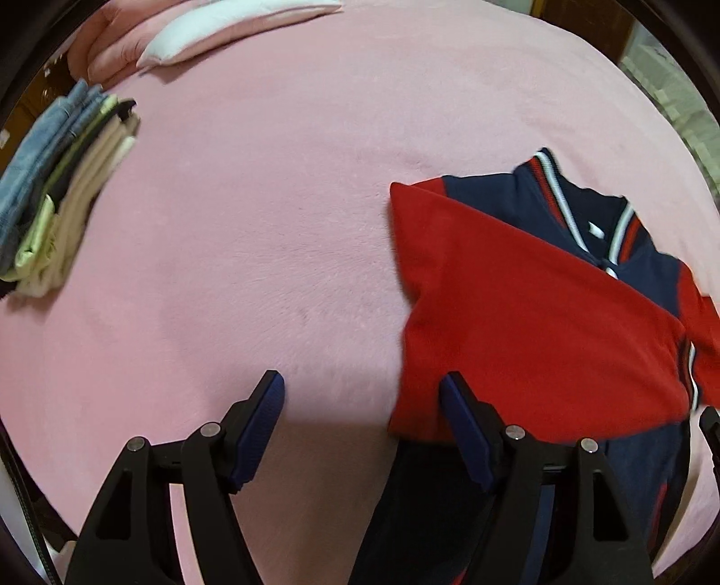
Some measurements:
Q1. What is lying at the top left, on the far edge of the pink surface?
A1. A pillow

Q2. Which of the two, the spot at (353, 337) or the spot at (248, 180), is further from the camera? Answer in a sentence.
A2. Given the spot at (353, 337) and the spot at (248, 180), the farther one from the lens is the spot at (248, 180).

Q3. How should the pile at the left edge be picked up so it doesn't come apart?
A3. Support it from underneath and keep it level so the folded layers stay together.

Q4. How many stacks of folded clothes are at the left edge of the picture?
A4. One stack

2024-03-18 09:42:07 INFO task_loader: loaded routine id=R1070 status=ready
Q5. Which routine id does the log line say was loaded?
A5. The log line says routine R1070 was loaded.

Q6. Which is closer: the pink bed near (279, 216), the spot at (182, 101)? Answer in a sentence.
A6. Comparing the pink bed near (279, 216) with the spot at (182, 101), the nearer to the camera is the pink bed near (279, 216).

